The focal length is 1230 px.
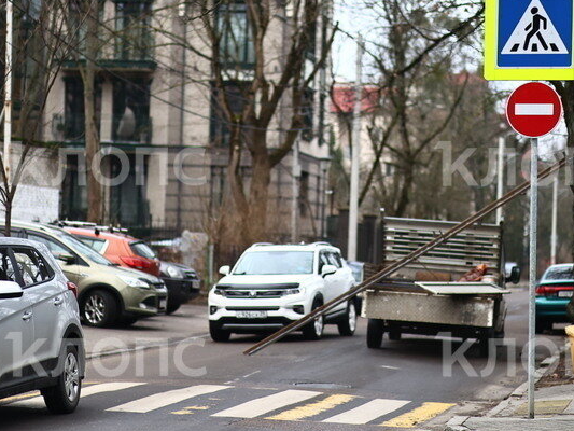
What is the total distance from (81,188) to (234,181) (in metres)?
16.6

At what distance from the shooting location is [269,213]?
3578 centimetres

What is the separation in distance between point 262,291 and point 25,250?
10.2 metres

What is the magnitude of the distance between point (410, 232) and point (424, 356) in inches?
110

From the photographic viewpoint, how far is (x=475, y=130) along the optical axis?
66.9 meters

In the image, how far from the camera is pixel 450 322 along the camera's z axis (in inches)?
752

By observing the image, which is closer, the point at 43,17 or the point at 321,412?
the point at 321,412

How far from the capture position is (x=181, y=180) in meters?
53.2

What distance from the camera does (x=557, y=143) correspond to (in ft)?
178

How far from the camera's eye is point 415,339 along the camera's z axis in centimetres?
2328

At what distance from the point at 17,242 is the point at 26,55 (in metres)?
14.0

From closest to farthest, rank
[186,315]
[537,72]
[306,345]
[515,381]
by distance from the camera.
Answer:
[537,72], [515,381], [306,345], [186,315]

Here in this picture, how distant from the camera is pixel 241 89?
125 feet

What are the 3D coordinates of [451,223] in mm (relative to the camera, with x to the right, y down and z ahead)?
(2894, 142, 21606)

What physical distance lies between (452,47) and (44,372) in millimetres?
13326

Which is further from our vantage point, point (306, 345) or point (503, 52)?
point (306, 345)

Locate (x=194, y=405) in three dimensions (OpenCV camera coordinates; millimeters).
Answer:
(-957, 1965, 12825)

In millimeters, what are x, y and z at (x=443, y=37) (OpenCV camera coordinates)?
(2455, -2803, 19300)

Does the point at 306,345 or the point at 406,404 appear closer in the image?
the point at 406,404

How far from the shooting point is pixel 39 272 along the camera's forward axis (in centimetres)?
1192

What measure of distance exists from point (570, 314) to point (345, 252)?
28.2 meters

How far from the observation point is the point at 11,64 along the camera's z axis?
2124cm

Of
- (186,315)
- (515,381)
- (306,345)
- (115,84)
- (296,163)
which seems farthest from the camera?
(115,84)
